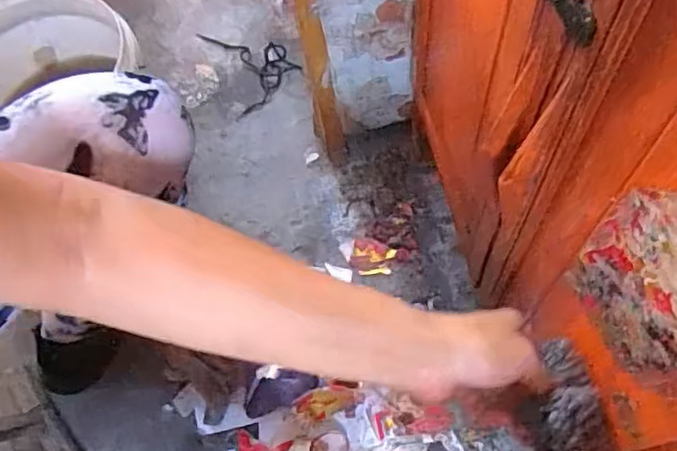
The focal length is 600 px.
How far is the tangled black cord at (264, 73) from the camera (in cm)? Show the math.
Opposite edges: (198, 34), (241, 118)
True size ≈ 16.8 cm
Size in pixels = √((241 − 198)² + (118 − 34)²) = 94 px
Distance = focal length × true size ÷ size in pixels = 600 × 16.8 ÷ 94 = 107.2 cm
